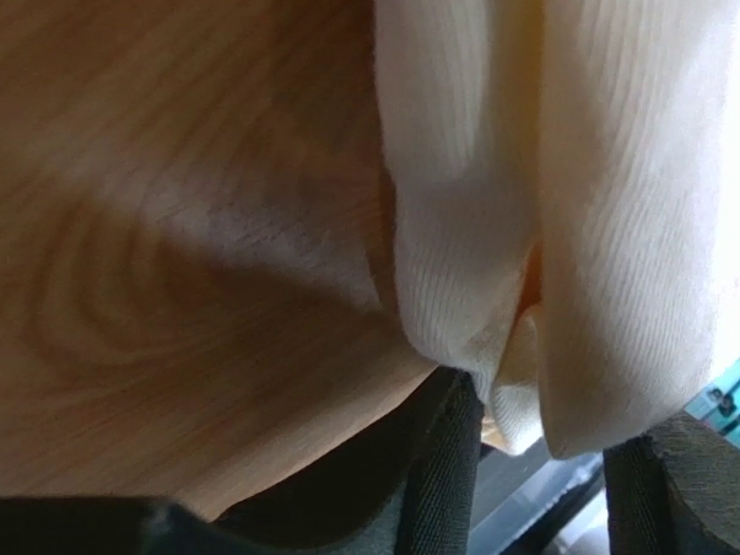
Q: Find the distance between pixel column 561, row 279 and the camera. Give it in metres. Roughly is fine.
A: 0.07 m or so.
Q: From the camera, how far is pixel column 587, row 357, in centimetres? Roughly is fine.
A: 8 cm, roughly.
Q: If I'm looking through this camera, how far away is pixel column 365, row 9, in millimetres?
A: Roughly 59 mm.
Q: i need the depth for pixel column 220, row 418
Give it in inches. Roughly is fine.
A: Maybe 4 in.
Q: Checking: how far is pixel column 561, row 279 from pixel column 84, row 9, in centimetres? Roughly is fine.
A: Roughly 5 cm in a straight line.
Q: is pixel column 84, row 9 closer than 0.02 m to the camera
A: no
